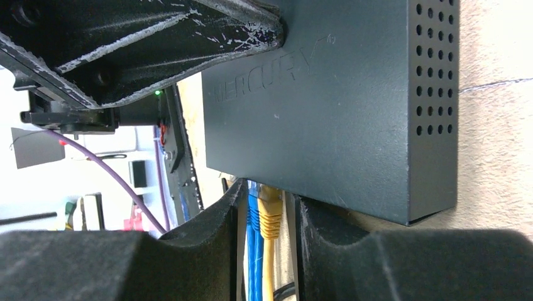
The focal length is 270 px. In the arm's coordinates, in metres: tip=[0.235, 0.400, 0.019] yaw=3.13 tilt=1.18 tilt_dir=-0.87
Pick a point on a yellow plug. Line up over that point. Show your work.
Yellow plug: pixel (269, 200)
Going straight down, the gripper lands at: (268, 202)
Offset right in the image ~ 0.002 m
Offset up in the image ~ 0.002 m
Image right, in the arm's axes = (cos(yaw), sin(yaw)) = (cos(3.13), sin(3.13)) = (-1.000, 0.012)
Image up, in the arm's axes = (-sin(yaw), cos(yaw)) = (-0.012, -1.000)
Move = offset right * image right + offset up * image up = 0.002 * (-1.000, 0.012) + 0.002 * (-0.012, -1.000) = (-0.002, -0.002) m
Target = tip + move = (0.235, 0.400) + (-0.002, -0.002) = (0.233, 0.398) m
Length of the move = sqrt((-0.002)**2 + (-0.002)**2) = 0.003 m
Already lined up (within 0.02 m)? 0.003 < 0.02, so yes
